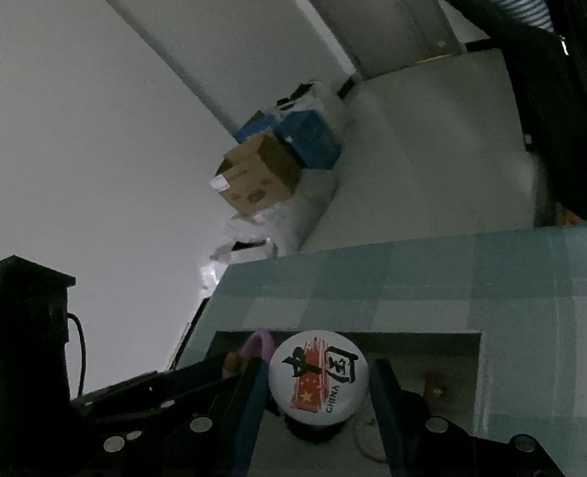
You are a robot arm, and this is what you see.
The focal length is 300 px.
The depth offset of the point at (159,204) relative to the point at (251,315) is 74 centimeters.
The 3D distance between the point at (153,146) and the point at (339,45) comes to 172 centimeters.
Ranking the point at (88,132) and the point at (272,290) by depth, the farther comes out as the point at (88,132).
The depth of the point at (374,39) is 187 centimeters.
The range from the camera to the point at (339,45) is 199 centimeters.
Along the camera's viewing axis, the point at (153,146) is 102 centimeters out.
Going straight from the point at (159,204) to the point at (374,39) covers 192 centimeters.
